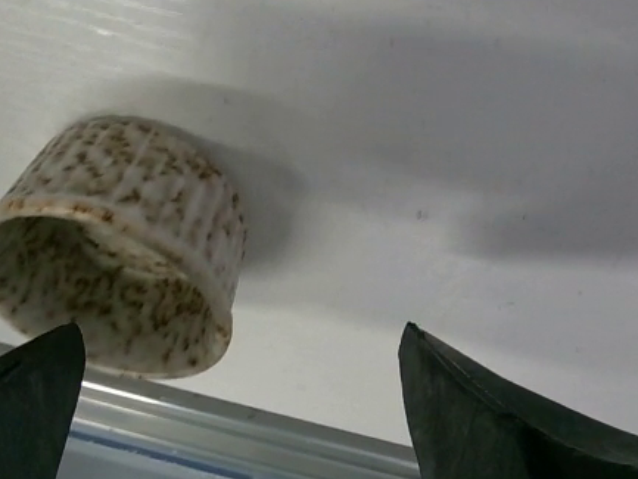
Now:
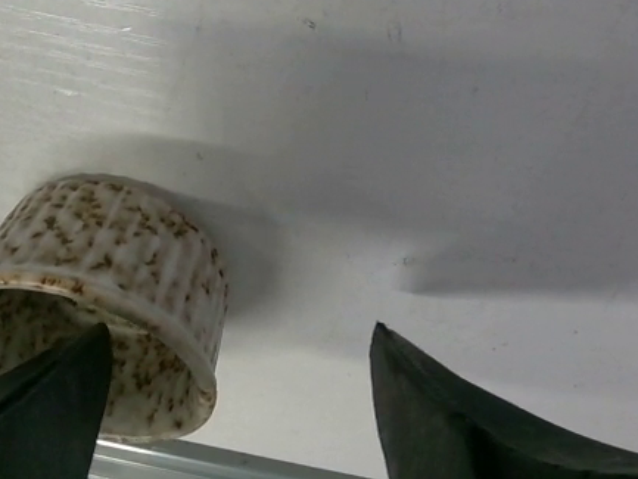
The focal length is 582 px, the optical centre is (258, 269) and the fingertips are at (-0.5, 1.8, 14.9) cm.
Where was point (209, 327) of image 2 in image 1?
[228, 266]
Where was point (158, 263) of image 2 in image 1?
[182, 201]
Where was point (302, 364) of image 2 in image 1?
[313, 318]
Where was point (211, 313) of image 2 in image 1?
[230, 253]
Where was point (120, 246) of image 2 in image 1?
[147, 183]
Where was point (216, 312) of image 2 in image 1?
[234, 253]
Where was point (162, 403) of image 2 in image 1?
[178, 342]
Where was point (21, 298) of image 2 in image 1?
[46, 236]
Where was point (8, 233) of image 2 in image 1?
[40, 167]
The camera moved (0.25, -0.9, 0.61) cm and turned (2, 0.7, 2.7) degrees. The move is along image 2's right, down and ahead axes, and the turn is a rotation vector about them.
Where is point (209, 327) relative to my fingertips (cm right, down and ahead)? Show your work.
Match in image 1: (228, 266)
Lens distortion: small
With the camera's turn undone = (228, 266) rotated by (-2, -0.7, -2.7) degrees = (221, 288)
Shift in y = 288 - 327 = -39 px
Pixels from centre = 288 - 269 = 19 px
Depth = (focal length * move down - pixels from centre * move ahead) / shift = (582 * (-0.9) - 19 * 0.61) / (-39) = (-523.8 - 11.59) / (-39) = -535.39 / (-39) = 13.7 cm
Right of the camera = (x - centre x) * depth / focal length = (209 - 258) * 13.7 / 582 = -1.2 cm
Down from the camera = (y - centre y) * depth / focal length = (327 - 269) * 13.7 / 582 = 1.4 cm
From the fingertips = (right, down, depth) - fingertips = (-1.2, 1.4, 13.7) - (-0.5, 1.8, 14.9) = (-0.7, -0.4, -1.2) cm
Would the fingertips close on that exact spot? maybe
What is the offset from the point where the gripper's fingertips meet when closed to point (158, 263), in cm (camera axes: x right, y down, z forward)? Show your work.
Match in image 1: (182, 201)
Lens distortion: small
With the camera's turn undone = (182, 201) rotated by (-2, -0.7, -2.7) degrees = (172, 225)
Shift in y = 225 - 263 = -38 px
Pixels from centre = 225 - 269 = -44 px
Depth = (focal length * move down - pixels from centre * move ahead) / shift = (582 * (-0.9) - (-44) * 0.61) / (-38) = (-523.8 - (-26.84)) / (-38) = -496.96 / (-38) = 13.1 cm
Right of the camera = (x - centre x) * depth / focal length = (158 - 258) * 13.1 / 582 = -2.3 cm
Down from the camera = (y - centre y) * depth / focal length = (263 - 269) * 13.1 / 582 = -0.1 cm
From the fingertips = (right, down, depth) - fingertips = (-2.3, -0.1, 13.1) - (-0.5, 1.8, 14.9) = (-1.8, -1.9, -1.8) cm
Would the fingertips close on that exact spot? no
